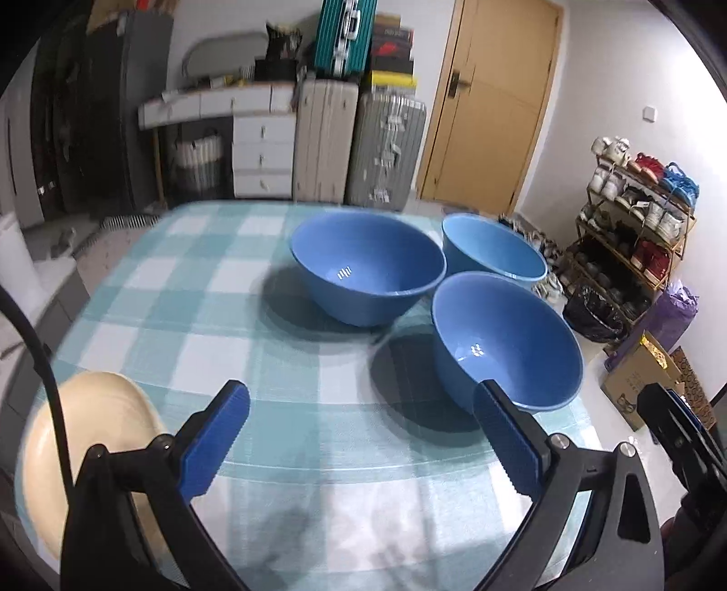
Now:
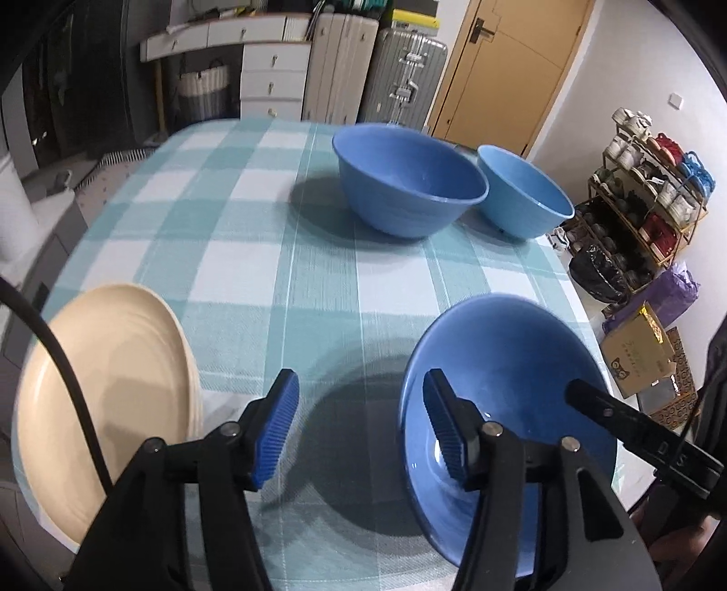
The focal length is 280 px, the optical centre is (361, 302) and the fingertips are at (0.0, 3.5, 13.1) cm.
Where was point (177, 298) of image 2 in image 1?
[160, 386]
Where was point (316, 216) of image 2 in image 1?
[285, 309]
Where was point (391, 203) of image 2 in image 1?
[346, 301]
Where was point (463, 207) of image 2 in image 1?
[417, 297]
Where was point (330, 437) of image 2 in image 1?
[292, 515]
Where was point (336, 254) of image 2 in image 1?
[301, 348]
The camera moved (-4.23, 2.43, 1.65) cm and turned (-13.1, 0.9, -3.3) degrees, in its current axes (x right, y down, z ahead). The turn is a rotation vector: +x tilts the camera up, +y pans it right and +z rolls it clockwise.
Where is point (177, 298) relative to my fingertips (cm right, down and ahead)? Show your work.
In image 1: (160, 386)
Lens distortion: too large to triangulate
Depth ≈ 20.4 cm
Right of the camera ≈ -15.8 cm
Down from the camera ≈ -0.4 cm
Offset = (right, down, depth) − fingertips = (-15.8, -0.4, 20.4) − (0.0, 3.5, 13.1) = (-15.8, -3.9, 7.3) cm
Would the fingertips close on that exact spot? no
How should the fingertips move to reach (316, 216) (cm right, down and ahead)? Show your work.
In image 1: (285, 309)
Lens distortion: small
Without the rotation = (285, 309) rotated by (13.1, -0.9, 3.3) degrees = (280, 239)
Shift in x = 280 − 316 = -36 px
Pixels from centre = 280 − 361 = -81 px
Depth = (focal length × move right − pixels from centre × move ahead) / shift = (280 × (-4.23) − (-81) × 1.65) / (-36) = (-1184.4 − (-133.65)) / (-36) = -1050.75 / (-36) = 29.2 cm
Right of the camera ≈ -4.8 cm
Down from the camera ≈ -9.3 cm
Offset = (right, down, depth) − fingertips = (-4.8, -9.3, 29.2) − (0.0, 3.5, 13.1) = (-4.8, -12.8, 16.1) cm
Would the fingertips close on that exact spot? no
